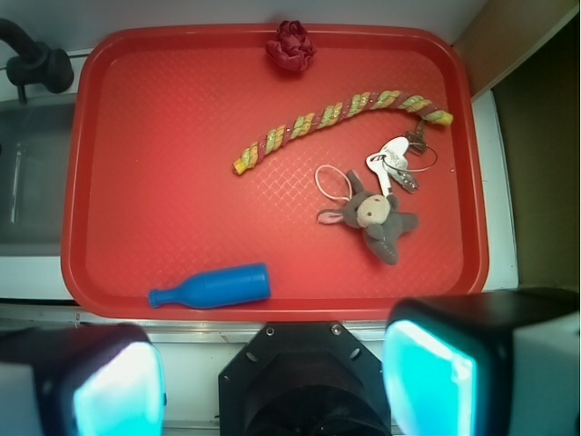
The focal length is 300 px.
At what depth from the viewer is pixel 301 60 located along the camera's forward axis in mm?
298

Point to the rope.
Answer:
[342,111]

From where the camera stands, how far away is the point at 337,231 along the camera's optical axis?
11.57 inches

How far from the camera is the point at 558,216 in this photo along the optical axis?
10.05 inches

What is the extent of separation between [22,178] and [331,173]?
32.5 centimetres

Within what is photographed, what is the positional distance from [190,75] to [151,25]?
73 mm

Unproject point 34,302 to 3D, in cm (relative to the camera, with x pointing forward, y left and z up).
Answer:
(28.6, 24.5, -8.1)

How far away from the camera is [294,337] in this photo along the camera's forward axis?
0.265 m

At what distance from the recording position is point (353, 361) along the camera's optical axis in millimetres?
258

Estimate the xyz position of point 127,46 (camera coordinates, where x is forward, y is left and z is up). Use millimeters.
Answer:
(310, 161, 191)

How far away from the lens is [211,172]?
11.75 inches

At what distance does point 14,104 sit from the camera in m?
0.305

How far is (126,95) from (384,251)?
0.994 ft

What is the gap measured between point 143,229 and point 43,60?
201 millimetres

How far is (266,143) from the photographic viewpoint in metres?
0.292
